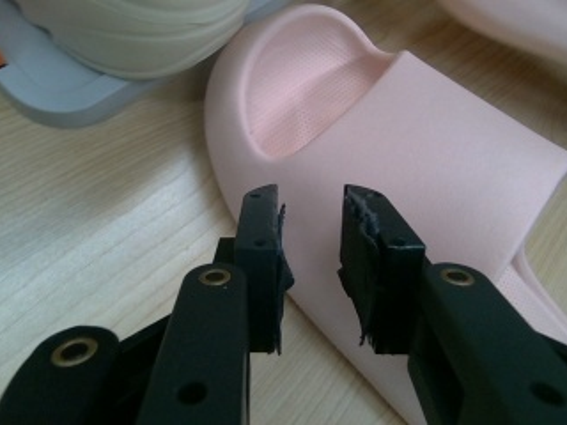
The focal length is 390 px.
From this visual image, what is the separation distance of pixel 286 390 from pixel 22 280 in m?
0.107

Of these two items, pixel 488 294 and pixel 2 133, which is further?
pixel 2 133

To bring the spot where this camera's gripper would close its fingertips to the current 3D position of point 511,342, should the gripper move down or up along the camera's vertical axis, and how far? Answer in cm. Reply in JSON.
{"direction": "down", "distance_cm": 1.7}

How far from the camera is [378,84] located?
0.473ft

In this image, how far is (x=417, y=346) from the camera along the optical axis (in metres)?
0.079

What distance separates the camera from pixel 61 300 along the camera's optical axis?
0.443 ft

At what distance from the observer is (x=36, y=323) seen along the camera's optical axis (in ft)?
0.427

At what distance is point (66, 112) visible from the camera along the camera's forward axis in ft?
0.478

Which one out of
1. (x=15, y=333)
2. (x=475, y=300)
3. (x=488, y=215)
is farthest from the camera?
(x=15, y=333)

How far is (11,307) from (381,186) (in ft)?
0.425

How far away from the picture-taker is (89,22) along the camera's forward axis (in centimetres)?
13.2

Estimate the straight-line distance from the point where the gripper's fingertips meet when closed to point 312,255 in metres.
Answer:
0.021

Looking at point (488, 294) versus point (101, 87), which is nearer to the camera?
point (488, 294)

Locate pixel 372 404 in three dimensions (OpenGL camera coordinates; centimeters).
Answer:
(3.8, -8.2, -16.5)

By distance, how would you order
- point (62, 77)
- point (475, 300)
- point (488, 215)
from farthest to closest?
point (62, 77)
point (488, 215)
point (475, 300)

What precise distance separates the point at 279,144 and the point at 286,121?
12 millimetres

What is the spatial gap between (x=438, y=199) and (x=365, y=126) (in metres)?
0.043

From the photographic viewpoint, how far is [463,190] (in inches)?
4.05

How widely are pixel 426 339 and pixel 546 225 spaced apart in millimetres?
213

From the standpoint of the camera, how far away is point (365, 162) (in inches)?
4.58

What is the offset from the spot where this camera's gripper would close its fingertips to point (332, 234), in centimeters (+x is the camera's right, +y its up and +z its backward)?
(0.8, -0.5, -0.7)

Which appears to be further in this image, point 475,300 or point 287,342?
point 287,342

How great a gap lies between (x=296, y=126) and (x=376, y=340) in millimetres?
108

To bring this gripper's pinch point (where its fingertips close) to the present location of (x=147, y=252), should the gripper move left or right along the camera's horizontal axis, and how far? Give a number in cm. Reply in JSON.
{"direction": "left", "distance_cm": 6.1}

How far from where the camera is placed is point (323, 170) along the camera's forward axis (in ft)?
0.394

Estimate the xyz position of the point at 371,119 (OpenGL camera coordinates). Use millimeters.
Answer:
(31, 33, -137)

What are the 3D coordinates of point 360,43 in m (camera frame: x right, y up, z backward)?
(0.036, 0.079, -0.179)
